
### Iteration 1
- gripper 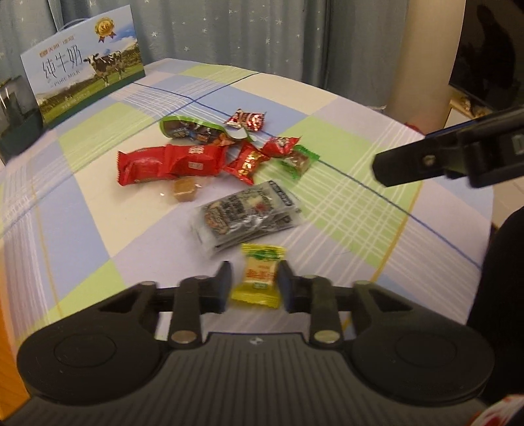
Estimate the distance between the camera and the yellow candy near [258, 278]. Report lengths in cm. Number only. 15.2
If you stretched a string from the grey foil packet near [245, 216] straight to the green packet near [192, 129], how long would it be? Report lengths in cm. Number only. 14.0
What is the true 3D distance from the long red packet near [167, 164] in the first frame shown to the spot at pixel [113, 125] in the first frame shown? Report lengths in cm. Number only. 20.8

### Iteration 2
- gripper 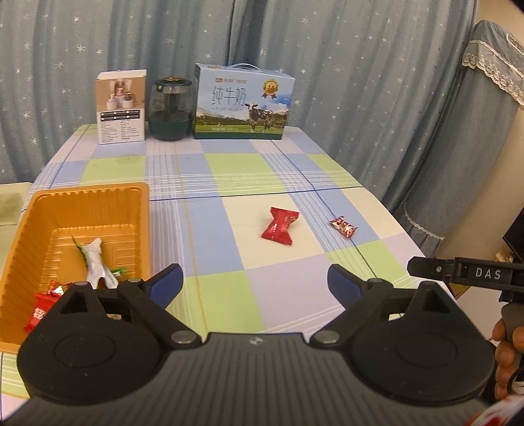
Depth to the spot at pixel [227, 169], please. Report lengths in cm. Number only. 55.7
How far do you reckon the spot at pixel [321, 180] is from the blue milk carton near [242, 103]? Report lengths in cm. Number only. 29.9
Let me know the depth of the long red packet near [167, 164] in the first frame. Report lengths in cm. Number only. 22.8
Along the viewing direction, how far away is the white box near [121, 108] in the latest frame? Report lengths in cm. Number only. 52.1
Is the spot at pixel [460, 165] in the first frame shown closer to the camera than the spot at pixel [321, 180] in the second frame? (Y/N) Y
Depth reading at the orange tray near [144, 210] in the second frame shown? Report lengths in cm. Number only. 31.5
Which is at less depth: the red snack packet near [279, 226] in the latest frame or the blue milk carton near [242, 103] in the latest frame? red snack packet
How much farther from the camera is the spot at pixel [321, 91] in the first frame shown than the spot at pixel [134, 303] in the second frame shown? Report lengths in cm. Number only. 30.2
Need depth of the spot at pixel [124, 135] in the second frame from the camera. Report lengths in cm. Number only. 56.6
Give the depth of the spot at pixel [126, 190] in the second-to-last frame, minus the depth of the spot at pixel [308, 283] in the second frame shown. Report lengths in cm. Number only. -11.2
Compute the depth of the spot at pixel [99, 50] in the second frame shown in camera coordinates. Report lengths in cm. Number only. 54.0
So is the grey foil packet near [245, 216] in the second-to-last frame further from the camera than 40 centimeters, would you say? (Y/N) N
